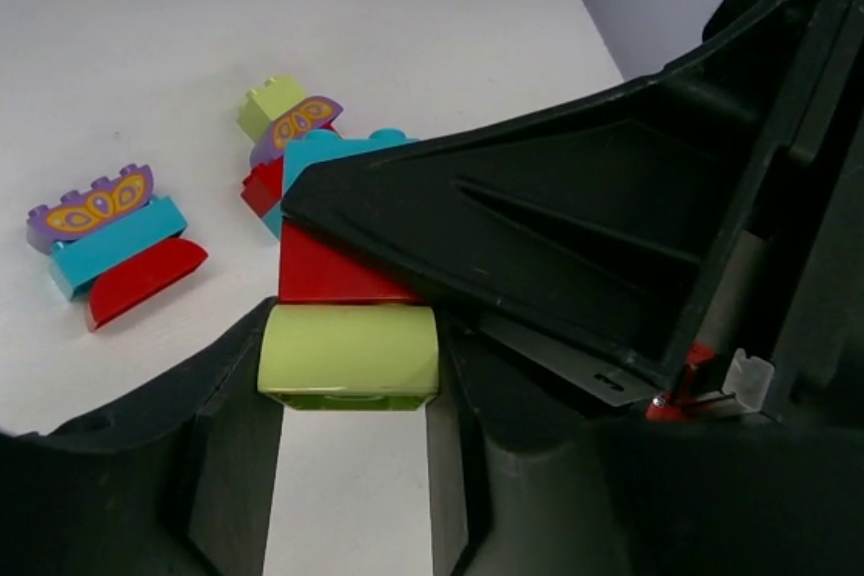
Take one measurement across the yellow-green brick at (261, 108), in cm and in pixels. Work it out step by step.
Actual size ~ 4.3 cm
Edge pixels: (240, 127), (293, 80)
Size in pixels = sqrt((293 - 240)**2 + (127 - 80)**2) = 71 px
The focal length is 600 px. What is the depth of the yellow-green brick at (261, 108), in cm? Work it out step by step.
Distance from the camera = focal length * actual size / size in pixels = 600 * 4.3 / 71 = 36.3 cm
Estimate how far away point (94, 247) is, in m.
0.283
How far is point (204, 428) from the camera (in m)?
0.077
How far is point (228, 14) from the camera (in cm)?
39.4
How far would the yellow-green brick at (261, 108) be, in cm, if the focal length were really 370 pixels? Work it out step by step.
Distance from the camera = focal length * actual size / size in pixels = 370 * 4.3 / 71 = 22.4 cm
